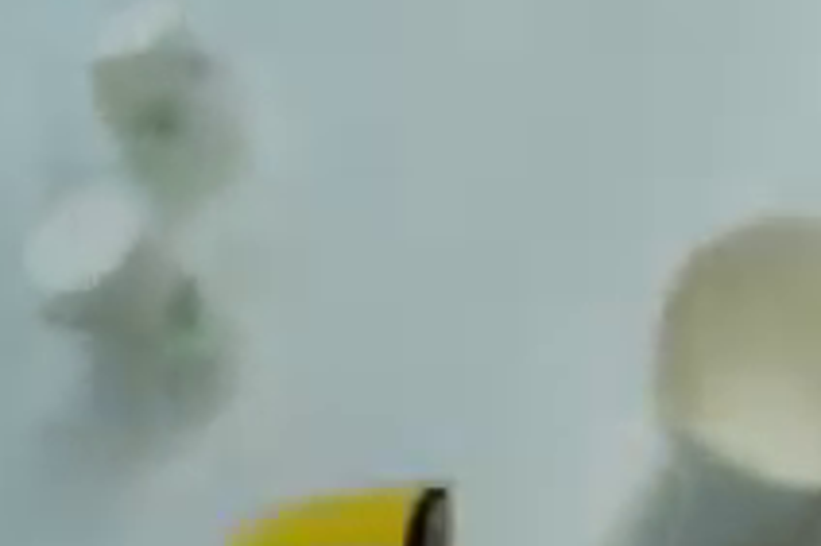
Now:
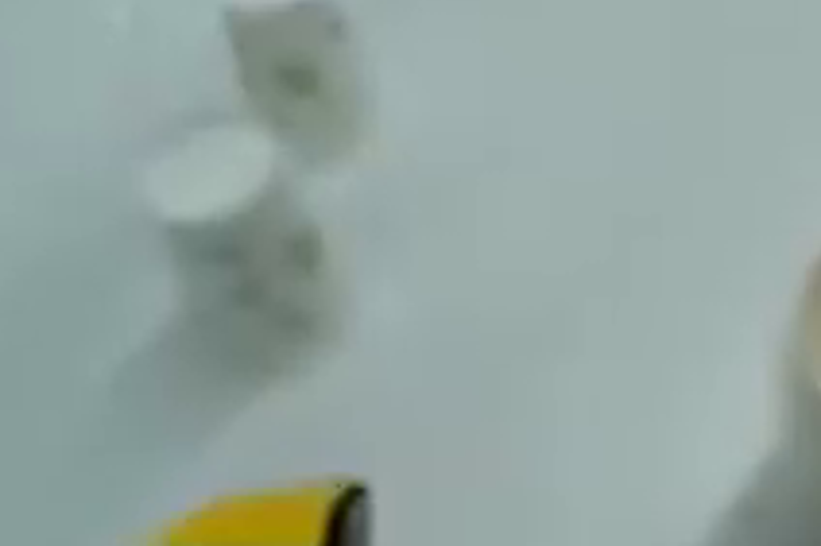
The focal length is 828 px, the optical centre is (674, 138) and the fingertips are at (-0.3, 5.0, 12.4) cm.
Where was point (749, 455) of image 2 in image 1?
[640, 471]
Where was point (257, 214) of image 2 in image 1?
[130, 275]
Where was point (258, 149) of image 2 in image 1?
[126, 205]
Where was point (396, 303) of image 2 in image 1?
[280, 343]
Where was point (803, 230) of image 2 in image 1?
[680, 230]
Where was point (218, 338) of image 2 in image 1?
[115, 399]
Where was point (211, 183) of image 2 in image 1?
[83, 250]
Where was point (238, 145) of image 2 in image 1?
[107, 204]
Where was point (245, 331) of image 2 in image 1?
[137, 388]
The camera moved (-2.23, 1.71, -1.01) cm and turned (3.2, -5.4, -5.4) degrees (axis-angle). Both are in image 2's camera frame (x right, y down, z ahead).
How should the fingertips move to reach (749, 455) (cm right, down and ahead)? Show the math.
Match in image 1: (640, 471)
Lens distortion: significant, but it mostly cancels in the depth
Without the rotation = (640, 471) rotated by (-3.2, 5.4, 5.4) degrees = (684, 524)
Parallax in y = 524 - 455 = 69 px
Pixels from centre = 524 - 138 = 386 px
Depth = (focal length * move down - pixels from centre * move ahead) / parallax = (828 * 1.71 - 386 * (-1.01)) / 69 = (1415.88 - (-389.86)) / 69 = 1805.74 / 69 = 26.2 cm
Right of the camera ~ 2.5 cm
Down from the camera ~ 10.6 cm
From the fingertips = (right, down, depth) - fingertips = (2.5, 10.6, 26.2) - (-0.3, 5.0, 12.4) = (2.8, 5.6, 13.8) cm
Between the fingers? no
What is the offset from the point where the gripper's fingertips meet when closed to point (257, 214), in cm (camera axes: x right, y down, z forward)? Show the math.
Match in image 1: (130, 275)
Lens distortion: too large to triangulate
Depth ~ 23.5 cm
Right of the camera ~ -13.1 cm
Down from the camera ~ 2.4 cm
From the fingertips = (right, down, depth) - fingertips = (-13.1, 2.4, 23.5) - (-0.3, 5.0, 12.4) = (-12.8, -2.6, 11.1) cm
Between the fingers? no
